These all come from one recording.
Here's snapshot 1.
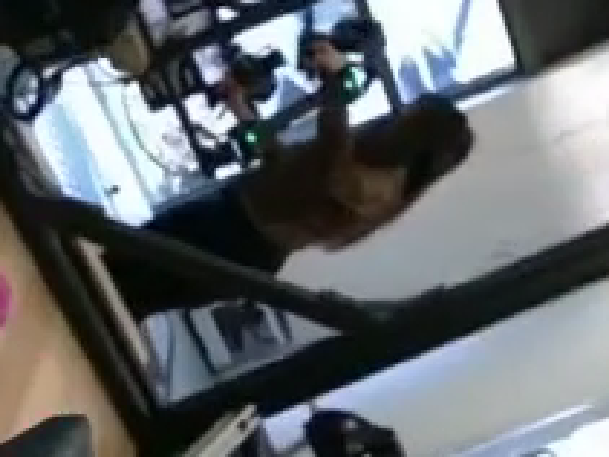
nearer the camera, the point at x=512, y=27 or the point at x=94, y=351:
The point at x=94, y=351.
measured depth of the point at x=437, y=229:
4.50 meters.
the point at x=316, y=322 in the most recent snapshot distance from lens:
0.85 meters.
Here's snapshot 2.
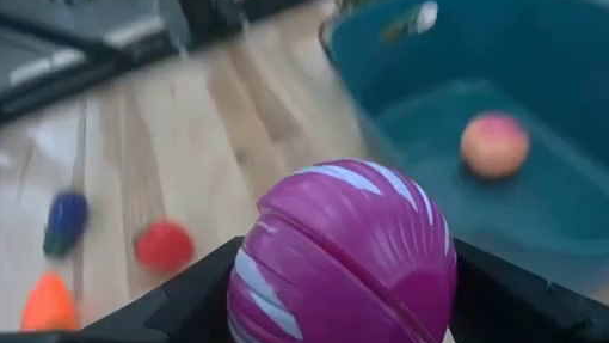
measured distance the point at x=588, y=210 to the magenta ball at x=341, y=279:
0.31 meters.
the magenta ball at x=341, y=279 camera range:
0.07 meters.
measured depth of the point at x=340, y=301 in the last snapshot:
0.07 meters.
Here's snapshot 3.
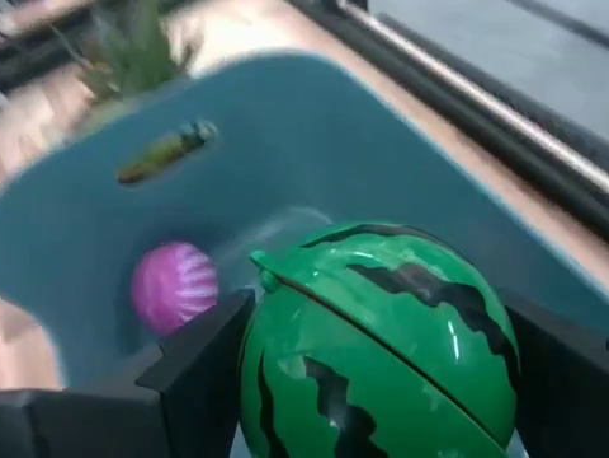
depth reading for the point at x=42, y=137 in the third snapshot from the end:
0.77 meters.
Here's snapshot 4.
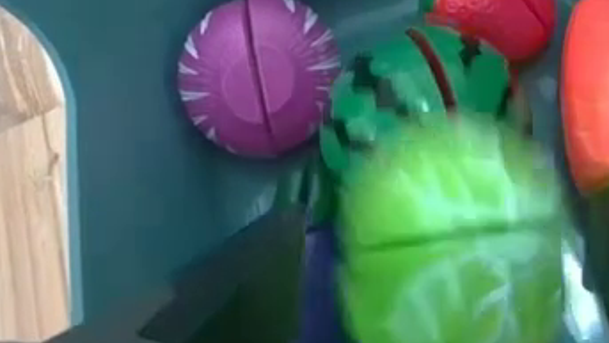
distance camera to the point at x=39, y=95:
0.27 meters.
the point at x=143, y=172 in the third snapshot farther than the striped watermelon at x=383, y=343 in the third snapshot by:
0.16 meters.
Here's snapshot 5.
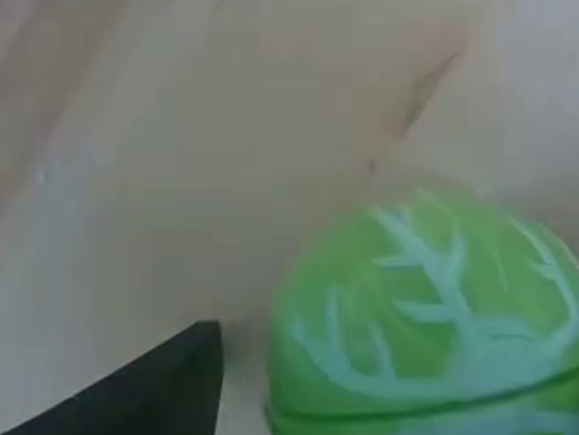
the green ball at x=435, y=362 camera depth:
0.07 meters.
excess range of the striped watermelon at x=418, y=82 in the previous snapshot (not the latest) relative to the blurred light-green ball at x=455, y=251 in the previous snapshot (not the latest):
0.04 meters.
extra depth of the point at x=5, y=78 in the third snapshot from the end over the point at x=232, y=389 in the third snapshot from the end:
0.34 meters.
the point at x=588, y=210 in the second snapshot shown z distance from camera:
0.30 meters.
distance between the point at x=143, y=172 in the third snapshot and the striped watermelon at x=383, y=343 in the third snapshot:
0.19 meters.
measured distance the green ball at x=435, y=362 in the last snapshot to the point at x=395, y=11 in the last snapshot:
0.06 meters.
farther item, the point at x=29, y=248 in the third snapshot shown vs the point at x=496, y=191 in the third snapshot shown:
The point at x=496, y=191 in the third snapshot shown.
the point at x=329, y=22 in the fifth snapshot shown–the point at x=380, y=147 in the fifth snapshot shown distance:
0.02 meters.
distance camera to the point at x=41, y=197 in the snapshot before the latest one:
0.25 meters.
